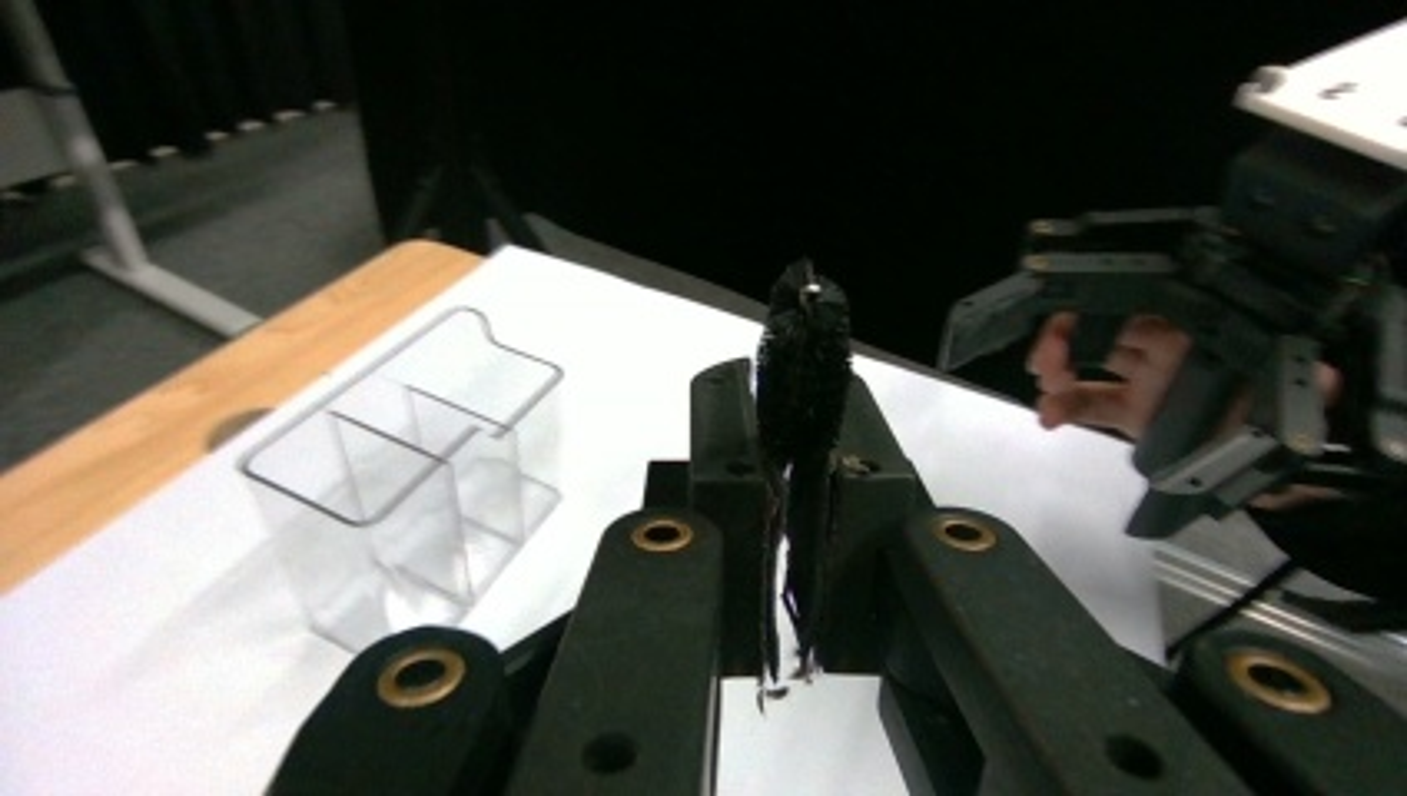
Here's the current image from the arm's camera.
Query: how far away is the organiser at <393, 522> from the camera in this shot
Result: Relative to the camera, the organiser at <393, 522> sits at a depth of 10.0in.
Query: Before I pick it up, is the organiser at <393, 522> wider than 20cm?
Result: no
